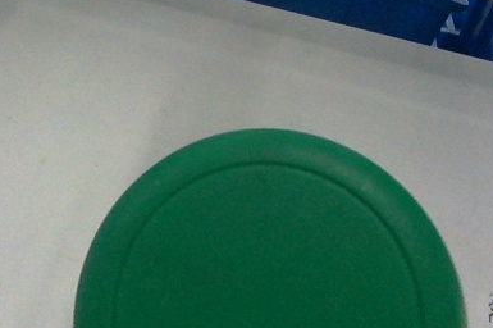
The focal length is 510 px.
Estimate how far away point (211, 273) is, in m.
0.063
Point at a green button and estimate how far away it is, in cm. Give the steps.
Location: (273, 290)
Edges: (78, 285), (460, 285)
Span in pixels = 460 - 78 = 382 px
Physical span ≈ 4.9 cm
Distance = focal length · physical span / span in pixels = 510 · 4.9 / 382 = 6.5 cm
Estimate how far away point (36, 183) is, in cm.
31.7
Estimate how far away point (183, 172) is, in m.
0.067
